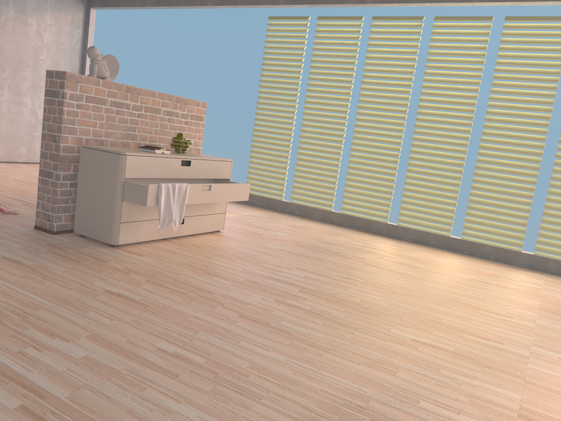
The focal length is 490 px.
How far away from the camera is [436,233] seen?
15.8 ft

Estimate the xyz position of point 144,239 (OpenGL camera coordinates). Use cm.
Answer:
(-92, -20, -330)

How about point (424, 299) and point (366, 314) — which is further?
point (424, 299)

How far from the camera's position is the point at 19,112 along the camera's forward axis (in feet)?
21.6

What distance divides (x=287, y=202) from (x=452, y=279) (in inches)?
95.6

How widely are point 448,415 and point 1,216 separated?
10.7ft

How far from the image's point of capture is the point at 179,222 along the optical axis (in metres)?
3.26

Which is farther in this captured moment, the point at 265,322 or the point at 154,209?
the point at 154,209

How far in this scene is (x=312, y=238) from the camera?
14.4 ft

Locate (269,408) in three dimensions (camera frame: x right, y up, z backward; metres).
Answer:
(-0.03, -0.62, -1.51)

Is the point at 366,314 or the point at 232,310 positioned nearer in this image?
the point at 232,310

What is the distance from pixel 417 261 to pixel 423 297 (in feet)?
3.60

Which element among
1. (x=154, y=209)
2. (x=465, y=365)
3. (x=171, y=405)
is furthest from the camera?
(x=154, y=209)

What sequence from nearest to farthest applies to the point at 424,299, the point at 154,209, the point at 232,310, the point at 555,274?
the point at 232,310, the point at 424,299, the point at 154,209, the point at 555,274

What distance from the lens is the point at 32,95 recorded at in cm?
669

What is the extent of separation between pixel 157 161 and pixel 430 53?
299cm

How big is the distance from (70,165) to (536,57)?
3959 mm

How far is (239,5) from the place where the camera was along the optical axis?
5814mm

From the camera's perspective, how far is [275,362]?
183cm

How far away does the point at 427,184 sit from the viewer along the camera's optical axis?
4.86 meters

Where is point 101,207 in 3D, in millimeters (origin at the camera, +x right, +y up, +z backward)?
(-1148, 19, -3117)

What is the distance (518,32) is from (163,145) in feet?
10.9

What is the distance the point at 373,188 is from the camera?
5128 mm
